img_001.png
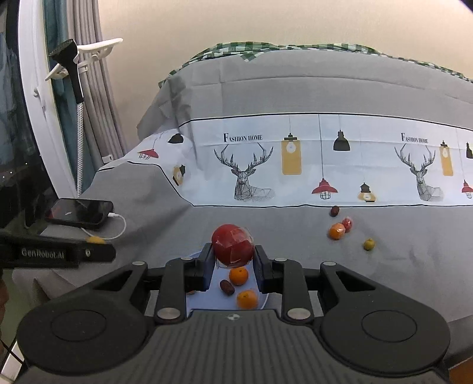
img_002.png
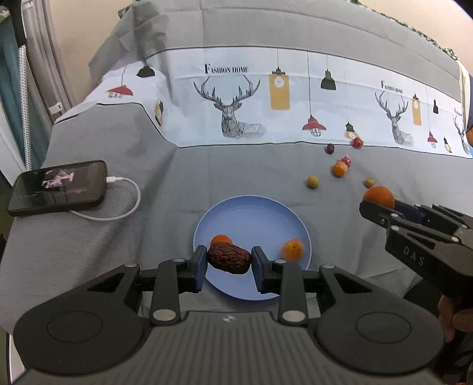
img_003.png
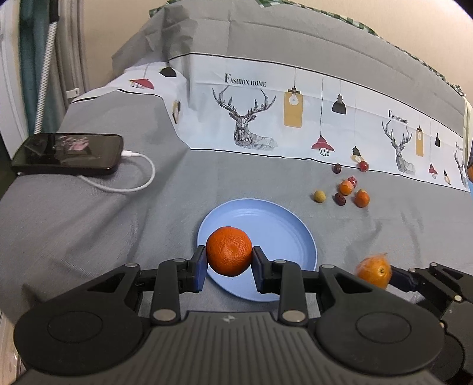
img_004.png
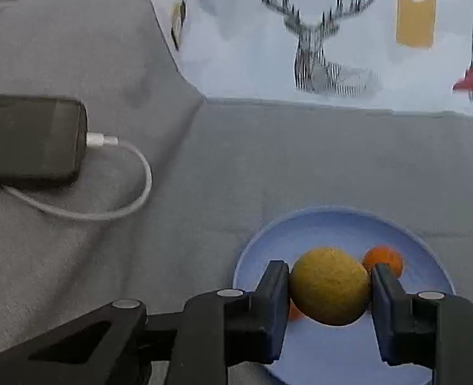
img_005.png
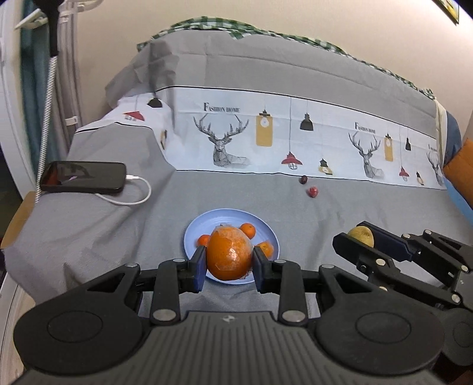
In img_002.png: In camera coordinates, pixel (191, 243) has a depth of 374 mm.
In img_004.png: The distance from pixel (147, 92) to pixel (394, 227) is 274 mm.
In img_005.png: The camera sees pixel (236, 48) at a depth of 658 mm.
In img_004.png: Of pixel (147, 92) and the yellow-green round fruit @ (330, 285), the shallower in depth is the yellow-green round fruit @ (330, 285).
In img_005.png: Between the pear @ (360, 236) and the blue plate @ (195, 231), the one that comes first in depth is the pear.
